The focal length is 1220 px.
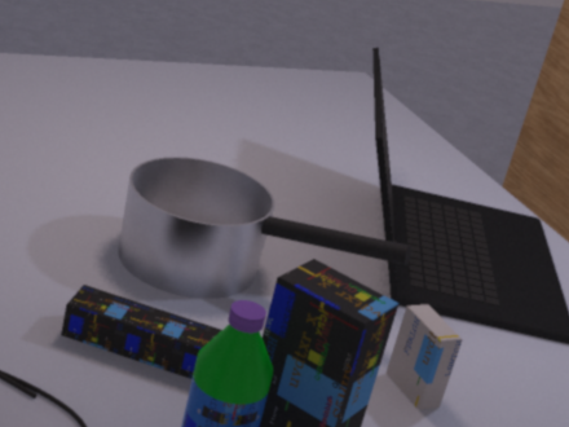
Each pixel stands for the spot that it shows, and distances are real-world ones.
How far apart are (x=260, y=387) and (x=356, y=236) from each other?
351 mm

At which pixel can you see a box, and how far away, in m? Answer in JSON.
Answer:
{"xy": [320, 370], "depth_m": 1.066}

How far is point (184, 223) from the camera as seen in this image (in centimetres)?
132.3

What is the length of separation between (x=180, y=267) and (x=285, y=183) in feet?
1.263

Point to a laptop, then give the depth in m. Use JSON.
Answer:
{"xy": [468, 255], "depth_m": 1.594}

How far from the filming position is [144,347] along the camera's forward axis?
1221mm

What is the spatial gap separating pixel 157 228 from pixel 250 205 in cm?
16.3

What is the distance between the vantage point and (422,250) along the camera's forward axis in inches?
62.09

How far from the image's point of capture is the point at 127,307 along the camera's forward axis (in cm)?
124.3

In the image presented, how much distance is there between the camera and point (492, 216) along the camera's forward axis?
1727 mm

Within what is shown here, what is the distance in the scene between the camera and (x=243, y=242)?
135.5 centimetres

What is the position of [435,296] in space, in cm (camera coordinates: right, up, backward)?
(18.1, -10.0, -147.2)

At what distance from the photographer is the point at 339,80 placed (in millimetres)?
2140

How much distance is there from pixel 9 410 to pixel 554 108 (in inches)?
58.34

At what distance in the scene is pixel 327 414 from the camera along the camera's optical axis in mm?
1074

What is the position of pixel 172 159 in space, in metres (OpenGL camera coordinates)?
(-0.134, 0.064, -1.458)
